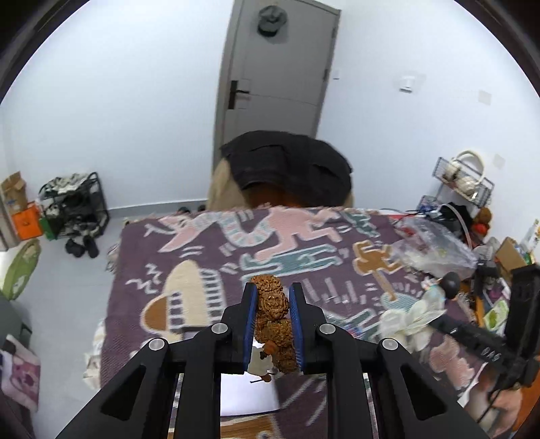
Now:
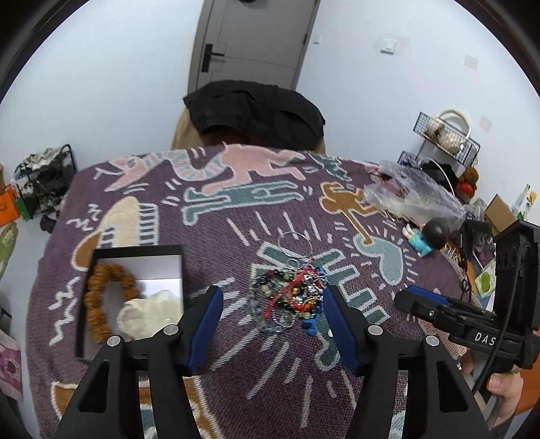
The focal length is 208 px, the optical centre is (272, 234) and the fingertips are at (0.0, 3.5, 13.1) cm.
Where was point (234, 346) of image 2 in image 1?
[298, 390]
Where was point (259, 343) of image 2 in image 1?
[314, 387]
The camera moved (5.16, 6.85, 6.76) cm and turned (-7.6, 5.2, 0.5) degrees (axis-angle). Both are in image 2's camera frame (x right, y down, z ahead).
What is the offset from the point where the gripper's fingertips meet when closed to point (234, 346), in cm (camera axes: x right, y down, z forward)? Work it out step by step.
Match in image 1: (298, 390)
Lens distortion: too large to triangulate
Estimated depth ~ 18.2 cm
Right of the camera ~ -3.7 cm
Down from the camera ~ 11.1 cm
From the fingertips = (right, down, depth) - fingertips = (-3.7, 11.1, 18.2) - (0.0, 3.5, 13.1) = (-3.7, 7.6, 5.1) cm
If I closed now, would that point be between the fingertips? no
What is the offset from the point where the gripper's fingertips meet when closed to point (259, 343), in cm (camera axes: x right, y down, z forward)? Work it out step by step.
Match in image 1: (314, 387)
Lens distortion: too large to triangulate
Estimated depth ~ 19.0 cm
Right of the camera ~ -1.3 cm
Down from the camera ~ 11.0 cm
From the fingertips = (right, down, depth) - fingertips = (-1.3, 11.0, 19.0) - (0.0, 3.5, 13.1) = (-1.3, 7.5, 5.9) cm
If I closed now, would that point be between the fingertips? no
